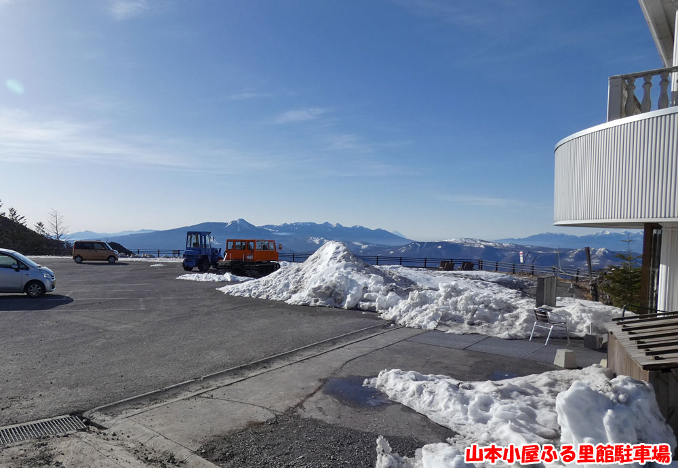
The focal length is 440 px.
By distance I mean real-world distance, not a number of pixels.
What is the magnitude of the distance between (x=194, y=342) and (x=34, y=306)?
7.75m

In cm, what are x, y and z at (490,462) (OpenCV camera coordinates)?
(151, 228, 440)

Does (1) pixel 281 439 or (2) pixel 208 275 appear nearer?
(1) pixel 281 439

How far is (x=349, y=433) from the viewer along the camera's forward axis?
531 centimetres

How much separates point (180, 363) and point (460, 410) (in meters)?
5.22

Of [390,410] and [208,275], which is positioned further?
[208,275]

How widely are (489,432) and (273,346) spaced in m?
5.69

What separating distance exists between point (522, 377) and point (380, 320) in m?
6.47

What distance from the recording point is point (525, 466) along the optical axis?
168 inches

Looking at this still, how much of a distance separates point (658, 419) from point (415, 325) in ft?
26.1

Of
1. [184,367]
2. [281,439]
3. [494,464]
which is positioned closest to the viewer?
[494,464]

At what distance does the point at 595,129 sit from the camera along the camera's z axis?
802 centimetres

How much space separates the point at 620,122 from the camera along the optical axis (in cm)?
741

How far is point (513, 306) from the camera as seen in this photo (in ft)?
43.2

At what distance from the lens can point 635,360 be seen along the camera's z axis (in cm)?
470

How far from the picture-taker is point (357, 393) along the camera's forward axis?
6734 mm

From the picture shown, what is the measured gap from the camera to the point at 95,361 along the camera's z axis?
8289 mm

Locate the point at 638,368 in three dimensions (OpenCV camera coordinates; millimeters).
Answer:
(3328, 1496, 4914)

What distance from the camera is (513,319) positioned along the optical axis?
39.9 feet

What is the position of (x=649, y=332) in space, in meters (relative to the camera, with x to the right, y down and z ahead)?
(4.01, 1.27, 5.71)

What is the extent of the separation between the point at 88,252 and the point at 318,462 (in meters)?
38.9

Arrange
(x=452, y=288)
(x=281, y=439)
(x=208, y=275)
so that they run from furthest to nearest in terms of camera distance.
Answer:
(x=208, y=275) > (x=452, y=288) > (x=281, y=439)

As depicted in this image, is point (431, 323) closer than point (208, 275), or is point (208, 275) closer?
point (431, 323)
